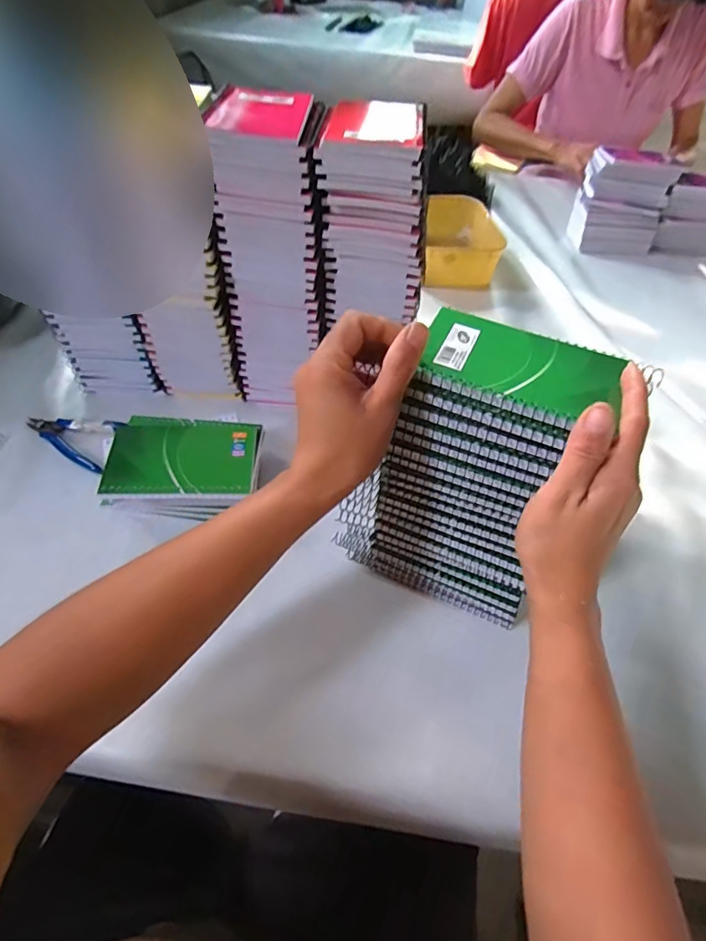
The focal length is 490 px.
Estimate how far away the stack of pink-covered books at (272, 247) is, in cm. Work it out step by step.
Opposite edges: (263, 91), (261, 403)
Physical size ≈ 33.9 cm
Apparent size = sqrt((263 - 261)^2 + (403 - 91)^2) = 312 px
Distance from the camera = focal length * physical size / apparent size = 490 * 33.9 / 312 = 53.2 cm
